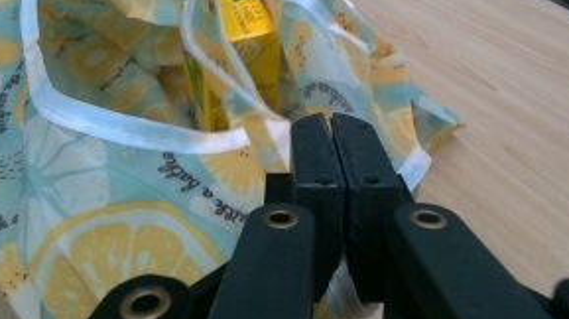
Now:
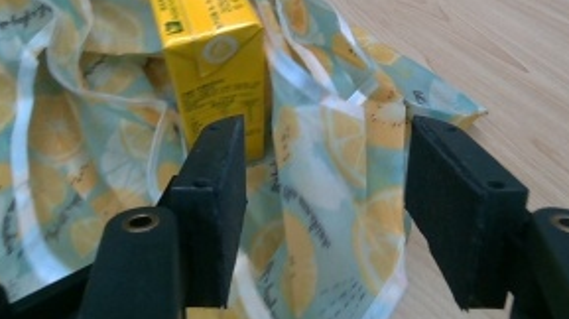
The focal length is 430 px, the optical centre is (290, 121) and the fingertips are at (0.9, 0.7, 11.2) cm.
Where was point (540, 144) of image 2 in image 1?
[511, 150]
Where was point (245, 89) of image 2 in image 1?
[262, 90]
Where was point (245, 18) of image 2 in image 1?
[266, 27]
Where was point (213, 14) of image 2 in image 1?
[241, 23]
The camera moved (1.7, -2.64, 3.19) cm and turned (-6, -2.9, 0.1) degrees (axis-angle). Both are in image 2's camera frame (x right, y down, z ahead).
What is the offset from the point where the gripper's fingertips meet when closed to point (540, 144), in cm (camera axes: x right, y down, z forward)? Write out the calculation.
Match in image 1: (511, 150)
Lens distortion: small
Without the rotation = (511, 150) rotated by (6, 2.9, -0.1) degrees = (539, 105)
Parallax in y = 105 - 144 = -39 px
Pixels from centre = 105 - 121 = -16 px
Depth = (focal length * move down - pixels from centre * move ahead) / parallax = (430 * (-2.64) - (-16) * 3.19) / (-39) = (-1135.2 - (-51.04)) / (-39) = -1084.16 / (-39) = 27.8 cm
Right of the camera ~ 16.3 cm
Down from the camera ~ 1.5 cm
Offset = (right, down, depth) - fingertips = (16.3, 1.5, 27.8) - (0.9, 0.7, 11.2) = (15.4, 0.8, 16.6) cm
Between the fingers? no
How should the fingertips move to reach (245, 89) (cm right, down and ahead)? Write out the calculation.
Match in image 1: (262, 90)
Lens distortion: small
Without the rotation = (262, 90) rotated by (6, 2.9, -0.1) degrees = (284, 44)
Parallax in y = 44 - 89 = -45 px
Pixels from centre = 44 - 121 = -77 px
Depth = (focal length * move down - pixels from centre * move ahead) / parallax = (430 * (-2.64) - (-77) * 3.19) / (-45) = (-1135.2 - (-245.63)) / (-45) = -889.57 / (-45) = 19.8 cm
Right of the camera = (x - centre x) * depth / focal length = (245 - 290) * 19.8 / 430 = -2.1 cm
Down from the camera = (y - centre y) * depth / focal length = (89 - 121) * 19.8 / 430 = -1.5 cm
Offset = (right, down, depth) - fingertips = (-2.1, -1.5, 19.8) - (0.9, 0.7, 11.2) = (-3.0, -2.2, 8.6) cm
Between the fingers? no
